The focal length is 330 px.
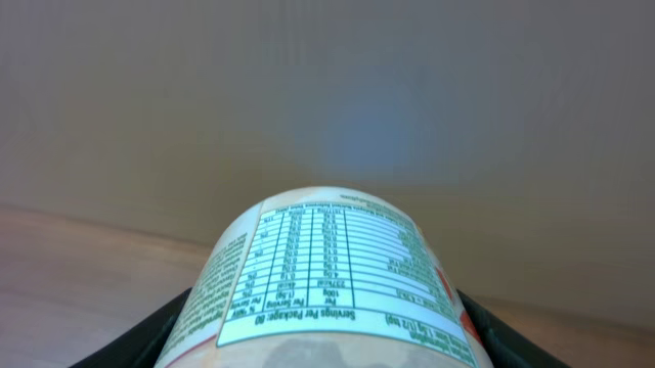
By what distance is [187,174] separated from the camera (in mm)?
300

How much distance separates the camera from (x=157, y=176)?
0.314m

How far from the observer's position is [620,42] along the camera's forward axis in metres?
0.152

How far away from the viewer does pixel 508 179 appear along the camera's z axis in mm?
213

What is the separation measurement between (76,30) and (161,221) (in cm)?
19.9

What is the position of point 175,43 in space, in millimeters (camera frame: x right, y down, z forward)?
(-98, -92, 218)

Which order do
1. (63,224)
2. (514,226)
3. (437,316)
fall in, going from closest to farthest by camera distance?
1. (437,316)
2. (514,226)
3. (63,224)

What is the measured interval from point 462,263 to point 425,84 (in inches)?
6.28

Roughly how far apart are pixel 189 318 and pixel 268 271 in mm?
19

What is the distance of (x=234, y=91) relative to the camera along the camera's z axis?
0.750ft

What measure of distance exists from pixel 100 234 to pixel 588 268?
0.483 meters

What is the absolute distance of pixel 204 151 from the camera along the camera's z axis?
27.5 centimetres

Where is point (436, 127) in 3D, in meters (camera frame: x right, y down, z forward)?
(0.069, -0.034, 0.204)

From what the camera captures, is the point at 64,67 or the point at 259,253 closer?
the point at 259,253

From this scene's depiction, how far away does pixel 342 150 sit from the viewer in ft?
0.771

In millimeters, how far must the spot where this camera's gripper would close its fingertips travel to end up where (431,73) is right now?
144

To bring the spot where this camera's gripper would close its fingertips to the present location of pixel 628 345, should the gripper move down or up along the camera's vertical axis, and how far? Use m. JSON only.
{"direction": "down", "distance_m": 0.093}

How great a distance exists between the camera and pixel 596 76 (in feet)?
0.534

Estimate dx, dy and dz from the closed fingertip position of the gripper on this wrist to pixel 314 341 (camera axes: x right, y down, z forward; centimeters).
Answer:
(-0.1, -1.1, -4.6)

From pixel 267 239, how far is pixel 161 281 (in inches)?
12.38

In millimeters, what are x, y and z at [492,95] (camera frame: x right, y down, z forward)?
(93, -48, 182)

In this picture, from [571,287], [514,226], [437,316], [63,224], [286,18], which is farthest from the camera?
[63,224]

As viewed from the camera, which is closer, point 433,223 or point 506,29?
point 506,29

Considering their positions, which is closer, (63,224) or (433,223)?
(433,223)

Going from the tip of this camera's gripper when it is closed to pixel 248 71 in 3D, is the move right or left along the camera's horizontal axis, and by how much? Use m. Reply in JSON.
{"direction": "left", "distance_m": 0.049}

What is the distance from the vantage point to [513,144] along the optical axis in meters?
0.197

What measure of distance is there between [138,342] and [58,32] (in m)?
0.274
